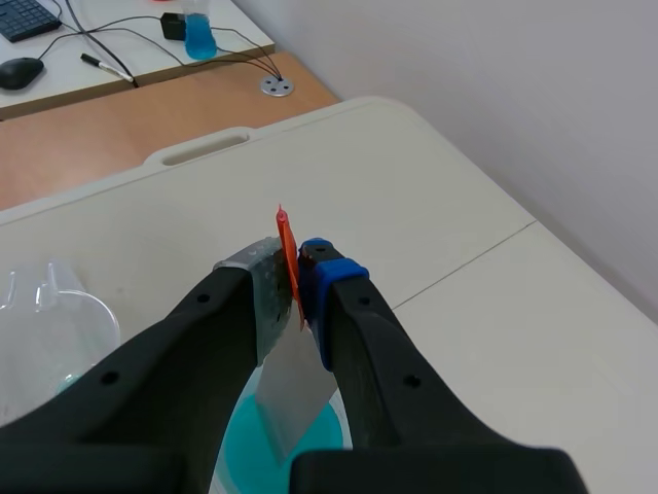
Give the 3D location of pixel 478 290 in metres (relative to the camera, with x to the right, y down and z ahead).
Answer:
(0.136, 0.044, 0.381)

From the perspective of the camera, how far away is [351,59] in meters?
0.795

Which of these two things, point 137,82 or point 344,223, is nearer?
point 344,223

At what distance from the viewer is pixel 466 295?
37.6 cm

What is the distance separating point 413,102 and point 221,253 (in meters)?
0.490

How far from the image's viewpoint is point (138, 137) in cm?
73.6

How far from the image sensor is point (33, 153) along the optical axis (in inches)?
26.83

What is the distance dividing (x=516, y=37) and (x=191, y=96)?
2.012 ft

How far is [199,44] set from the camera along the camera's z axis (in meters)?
0.867

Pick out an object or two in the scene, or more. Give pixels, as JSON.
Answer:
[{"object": "grey metal plate", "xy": [292, 397]}, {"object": "empty clear beaker", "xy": [46, 340]}]

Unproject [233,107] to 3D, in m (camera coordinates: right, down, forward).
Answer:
(-0.208, -0.280, 0.820)

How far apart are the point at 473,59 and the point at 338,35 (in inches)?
12.79

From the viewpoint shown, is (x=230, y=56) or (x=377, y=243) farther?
(x=230, y=56)

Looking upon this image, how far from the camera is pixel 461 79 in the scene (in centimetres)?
60.8

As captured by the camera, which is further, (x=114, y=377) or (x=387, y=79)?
(x=387, y=79)

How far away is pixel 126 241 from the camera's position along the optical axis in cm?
36.6

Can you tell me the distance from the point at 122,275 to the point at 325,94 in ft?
2.176

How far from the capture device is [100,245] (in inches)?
14.18
